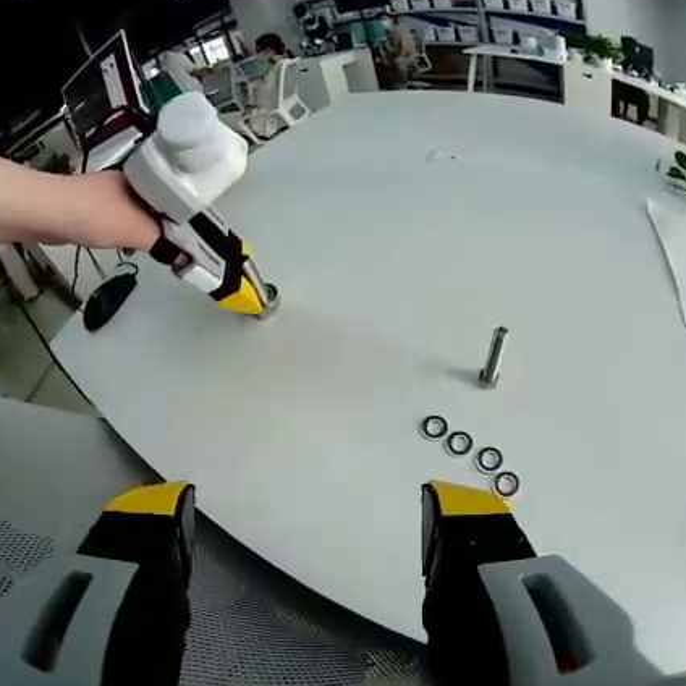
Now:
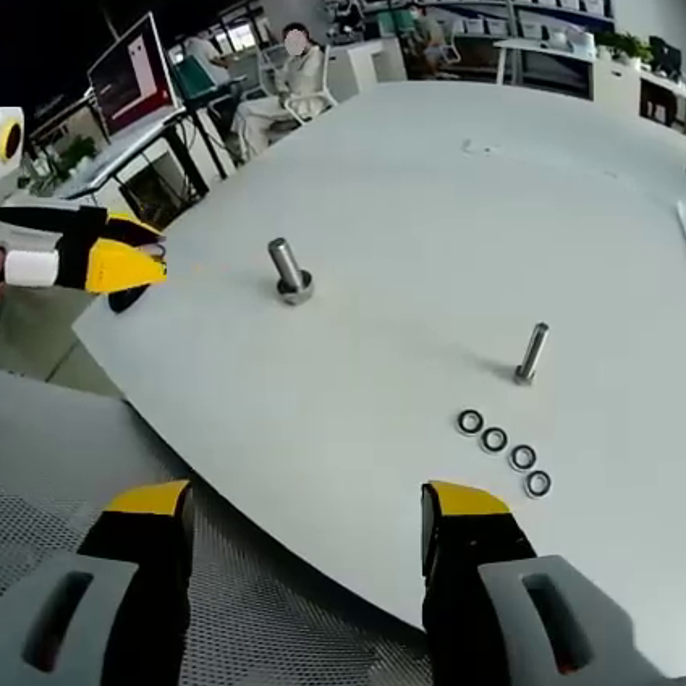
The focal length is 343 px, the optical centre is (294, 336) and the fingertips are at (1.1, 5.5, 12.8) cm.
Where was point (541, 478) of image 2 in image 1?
[508, 479]
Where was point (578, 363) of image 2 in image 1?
[544, 363]
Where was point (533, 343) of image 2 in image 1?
[493, 347]
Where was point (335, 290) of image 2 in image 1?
[301, 303]
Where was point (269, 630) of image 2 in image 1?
[253, 637]
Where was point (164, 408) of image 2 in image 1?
[139, 428]
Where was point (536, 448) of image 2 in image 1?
[502, 450]
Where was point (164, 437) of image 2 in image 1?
[141, 455]
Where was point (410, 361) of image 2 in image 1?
[374, 370]
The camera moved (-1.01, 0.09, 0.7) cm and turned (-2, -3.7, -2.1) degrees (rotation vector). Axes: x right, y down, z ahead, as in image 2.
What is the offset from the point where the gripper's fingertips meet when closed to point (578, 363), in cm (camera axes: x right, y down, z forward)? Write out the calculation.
In image 1: (544, 363)
Lens distortion: too large to triangulate
Depth: about 20.0 cm
Right of the camera: about 22.3 cm
Down from the camera: about 2.1 cm
From the fingertips = (right, down, depth) - fingertips = (22.3, 2.1, 20.0) - (1.1, 5.5, 12.8) = (21.2, -3.4, 7.2) cm
Would the fingertips close on that exact spot? no
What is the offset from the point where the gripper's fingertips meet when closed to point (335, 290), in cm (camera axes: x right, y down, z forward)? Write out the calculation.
In image 1: (301, 303)
Lens distortion: too large to triangulate
Depth: about 33.9 cm
Right of the camera = (x - centre x) * depth / focal length = (335 - 294) * 33.9 / 343 = 4.1 cm
Down from the camera = (y - centre y) * depth / focal length = (290 - 336) * 33.9 / 343 = -4.5 cm
From the fingertips = (right, down, depth) - fingertips = (4.1, -4.5, 33.9) - (1.1, 5.5, 12.8) = (3.0, -10.0, 21.1) cm
Would the fingertips close on that exact spot? no
